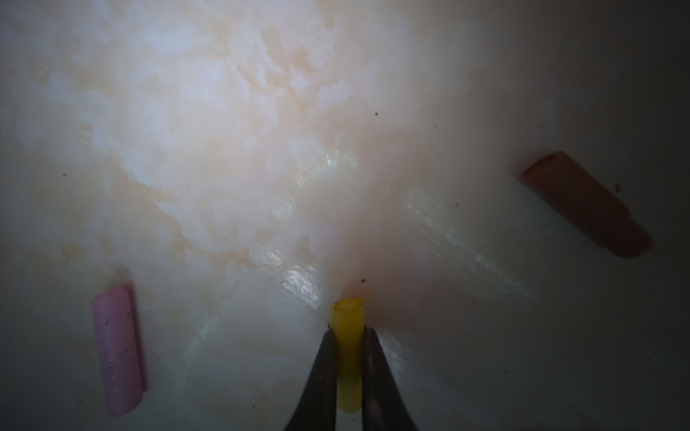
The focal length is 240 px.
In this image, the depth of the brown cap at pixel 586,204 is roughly 8 centimetres.
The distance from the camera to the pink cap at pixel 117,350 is 11 centimetres.
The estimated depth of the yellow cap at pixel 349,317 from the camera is 9 centimetres.
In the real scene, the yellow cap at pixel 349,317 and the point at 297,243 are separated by 4 centimetres, point to point.
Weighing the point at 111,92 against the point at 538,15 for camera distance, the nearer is the point at 538,15.
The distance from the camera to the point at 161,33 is 10 centimetres.
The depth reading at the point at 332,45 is 9 centimetres.
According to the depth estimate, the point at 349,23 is 9 centimetres from the camera.
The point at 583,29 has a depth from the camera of 8 centimetres.
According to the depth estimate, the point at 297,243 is 10 centimetres from the camera.
